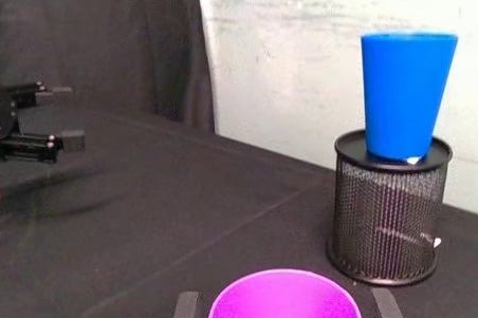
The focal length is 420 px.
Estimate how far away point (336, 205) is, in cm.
32.7
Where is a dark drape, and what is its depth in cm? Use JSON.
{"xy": [81, 4], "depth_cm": 82.3}
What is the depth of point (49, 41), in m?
0.80
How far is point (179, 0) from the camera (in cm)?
96.1
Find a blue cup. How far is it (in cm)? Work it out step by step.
Position in the image: (406, 66)
Edges: (409, 34), (409, 159)
Apparent size = 159 − 34 = 125 px
Actual size ≈ 8.5 cm
Depth = focal length × actual size / apparent size = 420 × 8.5 / 125 = 28.6 cm
